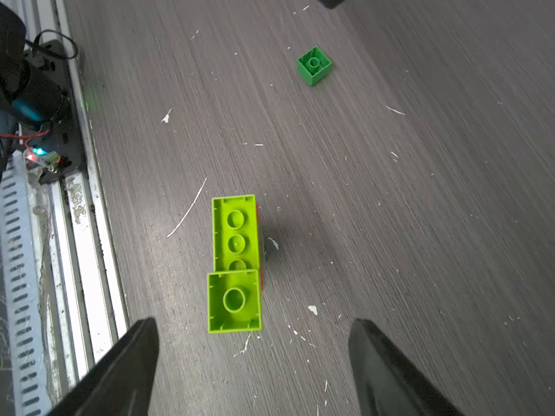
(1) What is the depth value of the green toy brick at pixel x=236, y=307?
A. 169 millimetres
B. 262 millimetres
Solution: A
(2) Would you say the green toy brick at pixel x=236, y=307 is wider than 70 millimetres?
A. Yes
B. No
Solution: B
